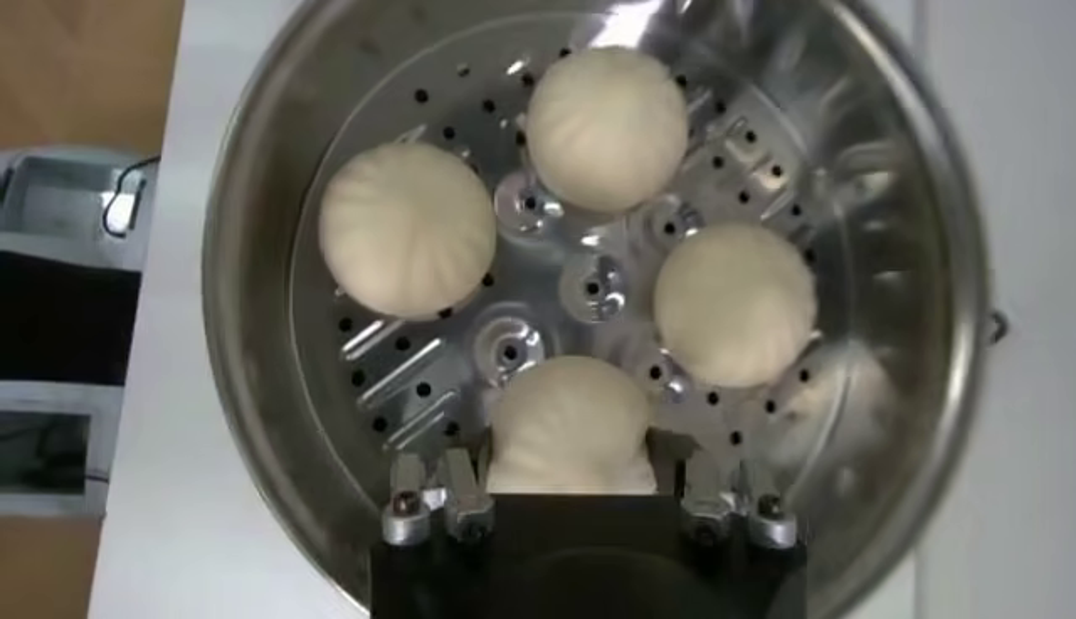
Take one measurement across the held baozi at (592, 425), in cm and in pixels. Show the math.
True size ≈ 6.5 cm
Endpoints: (491, 425), (648, 425)
Size in the image = 648 − 491 = 157 px
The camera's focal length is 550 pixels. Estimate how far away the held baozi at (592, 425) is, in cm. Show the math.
Distance = focal length × true size / size in the image = 550 × 6.5 / 157 = 22.8 cm
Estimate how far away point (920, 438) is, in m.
0.215
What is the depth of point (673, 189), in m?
0.279
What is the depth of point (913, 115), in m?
0.222
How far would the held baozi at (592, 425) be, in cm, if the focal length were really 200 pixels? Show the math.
Distance = focal length × true size / size in the image = 200 × 6.5 / 157 = 8.3 cm
